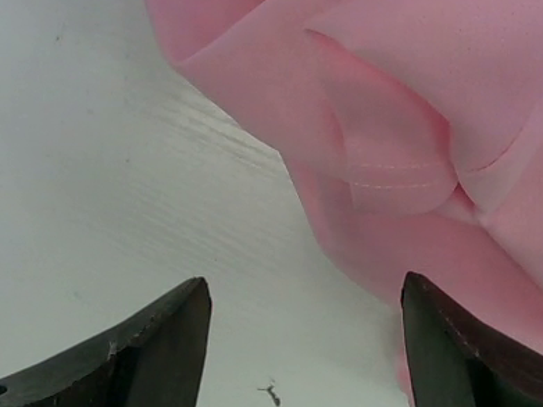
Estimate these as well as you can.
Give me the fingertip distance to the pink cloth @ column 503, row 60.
about 0.076 metres
